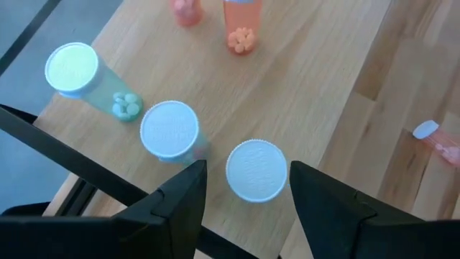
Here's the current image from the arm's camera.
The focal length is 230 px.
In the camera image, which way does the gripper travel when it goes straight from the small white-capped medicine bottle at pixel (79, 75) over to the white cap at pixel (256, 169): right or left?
right
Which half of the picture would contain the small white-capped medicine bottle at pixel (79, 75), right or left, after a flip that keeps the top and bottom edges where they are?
right
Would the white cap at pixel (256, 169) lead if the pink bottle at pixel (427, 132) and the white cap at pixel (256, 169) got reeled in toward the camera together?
yes
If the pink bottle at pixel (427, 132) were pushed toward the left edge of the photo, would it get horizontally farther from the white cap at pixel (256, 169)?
no
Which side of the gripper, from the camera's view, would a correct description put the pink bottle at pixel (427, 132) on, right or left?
right
